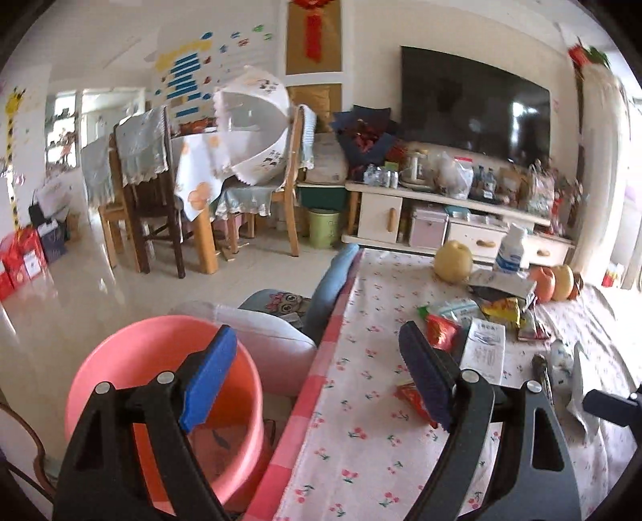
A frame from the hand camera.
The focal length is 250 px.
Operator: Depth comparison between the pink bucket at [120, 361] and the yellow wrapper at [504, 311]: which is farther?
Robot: The yellow wrapper
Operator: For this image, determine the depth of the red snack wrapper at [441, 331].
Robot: 26.3 centimeters
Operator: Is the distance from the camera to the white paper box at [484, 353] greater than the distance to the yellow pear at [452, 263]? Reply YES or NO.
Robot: NO
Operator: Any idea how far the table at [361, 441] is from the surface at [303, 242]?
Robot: 156.9 centimeters
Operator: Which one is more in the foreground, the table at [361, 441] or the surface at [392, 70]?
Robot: The table at [361, 441]
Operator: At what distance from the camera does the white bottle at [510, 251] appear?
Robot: 35.5 centimeters
